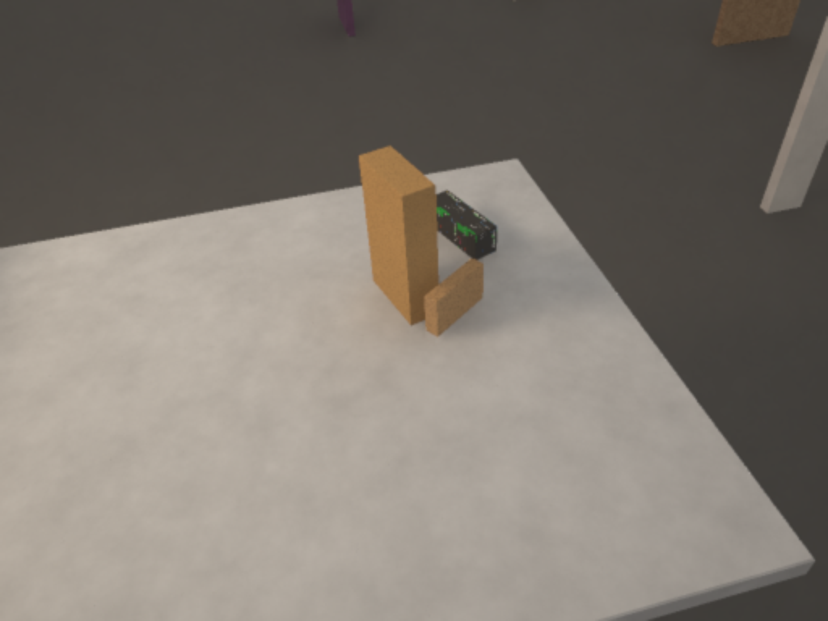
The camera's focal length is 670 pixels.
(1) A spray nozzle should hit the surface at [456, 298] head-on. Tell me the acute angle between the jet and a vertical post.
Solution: 89 deg.
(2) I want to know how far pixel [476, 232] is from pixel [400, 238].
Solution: 7.3in.
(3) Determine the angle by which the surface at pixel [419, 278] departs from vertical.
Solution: 0 deg.
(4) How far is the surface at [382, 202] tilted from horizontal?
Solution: 90 deg.
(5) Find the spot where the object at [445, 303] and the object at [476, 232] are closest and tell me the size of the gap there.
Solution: 2.7in.
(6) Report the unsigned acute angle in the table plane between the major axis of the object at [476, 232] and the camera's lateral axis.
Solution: 56 deg.
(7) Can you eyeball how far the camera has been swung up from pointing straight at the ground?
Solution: 48 deg.
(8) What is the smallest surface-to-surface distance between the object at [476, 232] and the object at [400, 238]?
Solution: 3.8in.
